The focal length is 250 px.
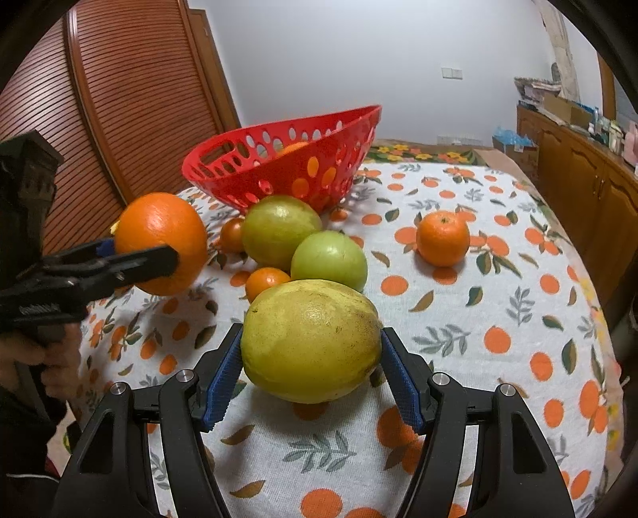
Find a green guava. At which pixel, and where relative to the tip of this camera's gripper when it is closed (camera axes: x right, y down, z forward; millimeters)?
(279, 231), offset (-25, -60, 48)

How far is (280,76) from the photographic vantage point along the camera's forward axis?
5.570 ft

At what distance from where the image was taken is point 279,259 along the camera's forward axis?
0.614 ft

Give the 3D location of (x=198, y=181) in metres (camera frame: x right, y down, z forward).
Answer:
(-0.105, -0.076, 0.199)

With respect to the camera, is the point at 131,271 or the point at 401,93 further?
the point at 401,93

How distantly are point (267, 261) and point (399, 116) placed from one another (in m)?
2.094

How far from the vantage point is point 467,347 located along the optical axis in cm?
12.5

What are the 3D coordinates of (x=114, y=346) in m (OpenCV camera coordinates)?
(-0.214, 0.089, 0.188)

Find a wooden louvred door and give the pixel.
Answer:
[132,88]

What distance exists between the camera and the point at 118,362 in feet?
0.565

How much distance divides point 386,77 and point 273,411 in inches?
85.78

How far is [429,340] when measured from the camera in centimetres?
13.7

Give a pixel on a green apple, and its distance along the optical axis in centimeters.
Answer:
(329, 259), 14.8 centimeters

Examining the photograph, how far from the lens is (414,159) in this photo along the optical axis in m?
1.025

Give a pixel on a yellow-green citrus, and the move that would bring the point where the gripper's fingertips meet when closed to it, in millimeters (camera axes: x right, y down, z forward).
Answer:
[311, 341], offset (-2, -8, -42)

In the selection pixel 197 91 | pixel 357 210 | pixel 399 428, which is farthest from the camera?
pixel 197 91

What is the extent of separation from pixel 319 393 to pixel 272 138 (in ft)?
1.219

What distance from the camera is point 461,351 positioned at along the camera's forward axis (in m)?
0.124

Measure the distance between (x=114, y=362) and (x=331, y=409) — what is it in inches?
8.60

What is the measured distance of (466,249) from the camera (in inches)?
6.30

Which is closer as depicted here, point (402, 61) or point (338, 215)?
point (338, 215)
